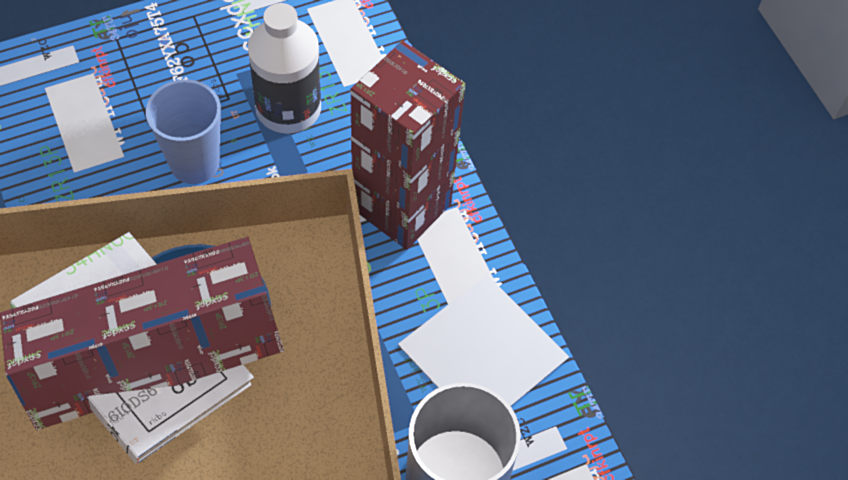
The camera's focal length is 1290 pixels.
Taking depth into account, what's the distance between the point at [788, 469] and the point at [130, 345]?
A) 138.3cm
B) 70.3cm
A
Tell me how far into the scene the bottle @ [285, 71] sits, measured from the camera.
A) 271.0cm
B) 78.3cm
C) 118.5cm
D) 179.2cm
C
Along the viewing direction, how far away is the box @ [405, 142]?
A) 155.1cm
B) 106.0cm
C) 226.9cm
B
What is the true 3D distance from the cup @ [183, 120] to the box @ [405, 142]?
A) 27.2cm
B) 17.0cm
A
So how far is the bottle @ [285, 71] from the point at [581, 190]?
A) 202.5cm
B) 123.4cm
B
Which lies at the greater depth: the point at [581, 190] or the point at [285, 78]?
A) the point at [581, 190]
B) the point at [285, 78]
A
